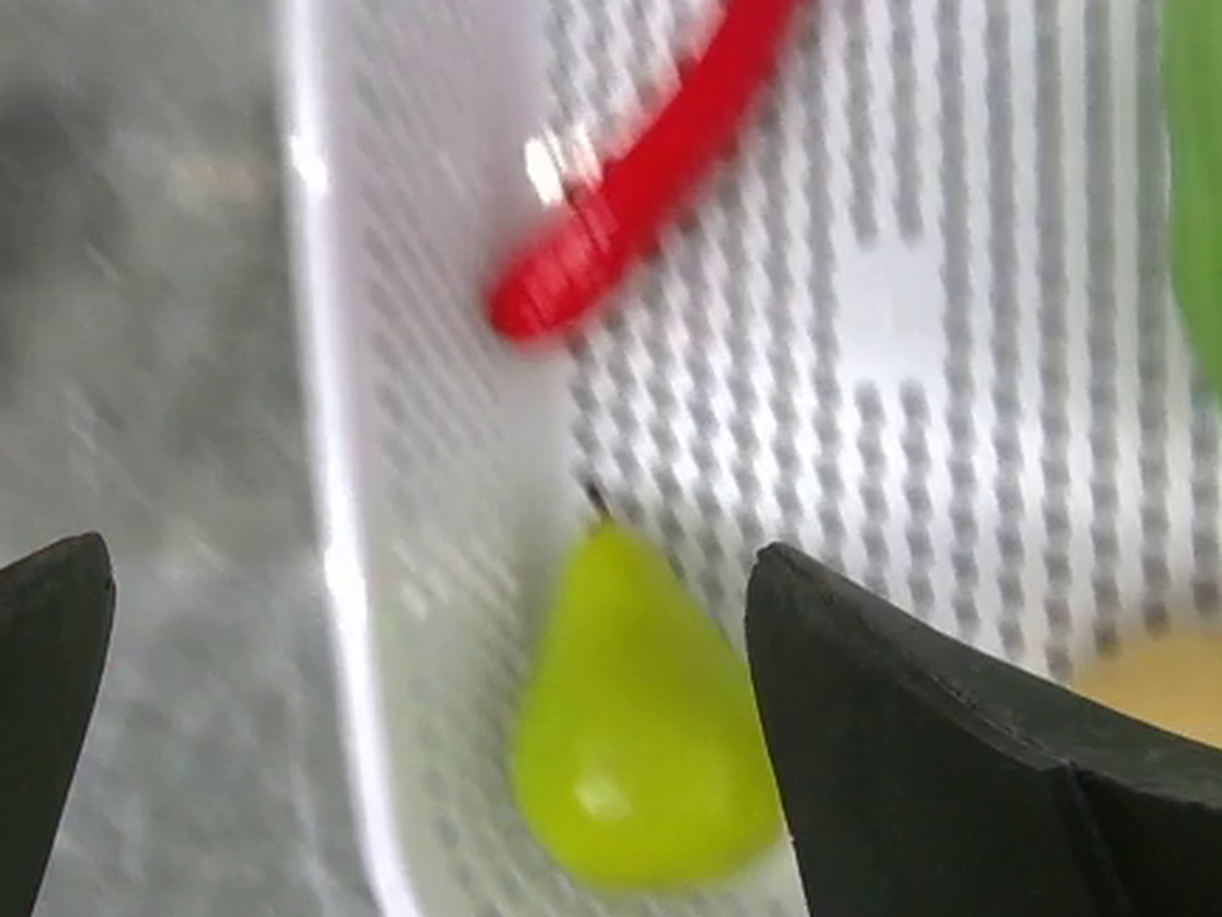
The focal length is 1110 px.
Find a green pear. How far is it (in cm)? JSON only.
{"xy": [642, 763], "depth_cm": 24.5}
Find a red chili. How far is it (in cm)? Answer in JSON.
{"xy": [565, 269], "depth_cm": 27.8}
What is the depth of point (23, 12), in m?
0.36
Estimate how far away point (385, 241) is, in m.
0.26
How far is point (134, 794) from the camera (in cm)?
38.4
